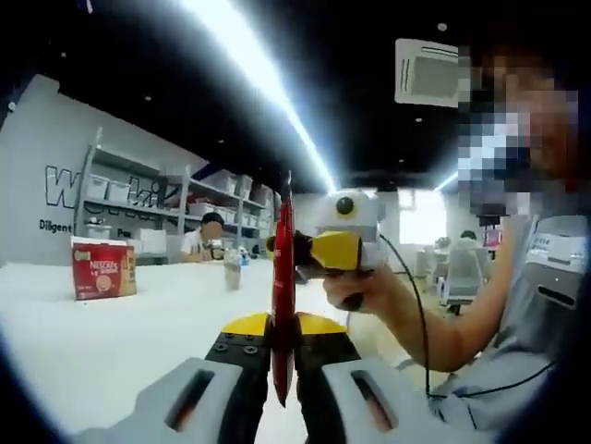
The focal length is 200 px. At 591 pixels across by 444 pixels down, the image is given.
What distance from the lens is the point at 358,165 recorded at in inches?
157.24

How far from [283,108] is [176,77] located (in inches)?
55.16

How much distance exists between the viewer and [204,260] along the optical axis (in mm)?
1579

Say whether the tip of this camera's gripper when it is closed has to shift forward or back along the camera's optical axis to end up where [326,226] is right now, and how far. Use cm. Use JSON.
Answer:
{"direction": "forward", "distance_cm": 11.0}

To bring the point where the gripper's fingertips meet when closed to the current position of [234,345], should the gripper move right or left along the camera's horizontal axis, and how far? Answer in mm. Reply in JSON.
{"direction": "left", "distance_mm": 21}

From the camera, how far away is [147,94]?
1548 millimetres

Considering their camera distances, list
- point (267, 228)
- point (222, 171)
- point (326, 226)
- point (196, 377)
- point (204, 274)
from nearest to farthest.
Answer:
point (196, 377) < point (326, 226) < point (204, 274) < point (222, 171) < point (267, 228)

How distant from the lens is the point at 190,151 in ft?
10.73

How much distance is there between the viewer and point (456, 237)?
3.69 metres

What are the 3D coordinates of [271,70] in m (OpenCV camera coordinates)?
(-0.196, -1.639, 1.600)

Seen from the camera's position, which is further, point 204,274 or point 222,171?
point 222,171

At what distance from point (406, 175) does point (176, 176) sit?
187.22 inches

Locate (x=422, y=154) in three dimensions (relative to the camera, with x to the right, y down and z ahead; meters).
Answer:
(2.646, -1.405, 3.031)

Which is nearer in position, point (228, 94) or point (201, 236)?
point (201, 236)

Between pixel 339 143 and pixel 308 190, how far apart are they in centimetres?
221.2

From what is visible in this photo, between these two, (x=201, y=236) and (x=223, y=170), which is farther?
(x=223, y=170)

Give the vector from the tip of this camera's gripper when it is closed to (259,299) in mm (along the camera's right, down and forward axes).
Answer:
(-104, 217, 539)

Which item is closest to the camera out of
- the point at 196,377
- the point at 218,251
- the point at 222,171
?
the point at 196,377

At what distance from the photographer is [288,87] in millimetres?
1918

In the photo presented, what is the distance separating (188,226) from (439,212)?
5769 mm

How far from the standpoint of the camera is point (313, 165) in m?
4.24

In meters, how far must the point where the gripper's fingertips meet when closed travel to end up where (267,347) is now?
0.05

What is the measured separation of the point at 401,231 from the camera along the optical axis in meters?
4.45

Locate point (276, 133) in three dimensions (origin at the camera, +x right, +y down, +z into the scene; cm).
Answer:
(-21.5, -152.0, 301.3)

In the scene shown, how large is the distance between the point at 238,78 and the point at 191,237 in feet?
5.96

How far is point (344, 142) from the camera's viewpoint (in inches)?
124.00

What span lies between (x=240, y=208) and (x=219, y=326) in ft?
11.58
